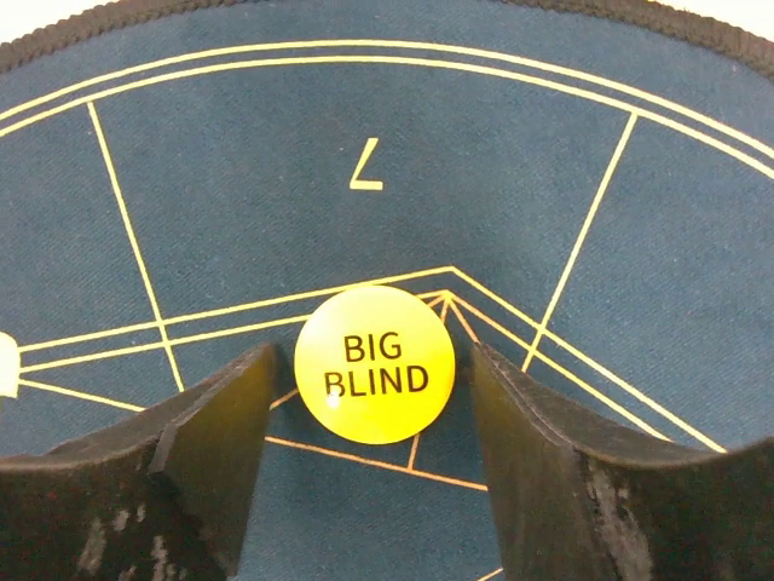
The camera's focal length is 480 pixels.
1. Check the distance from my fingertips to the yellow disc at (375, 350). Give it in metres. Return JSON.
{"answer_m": 0.002}
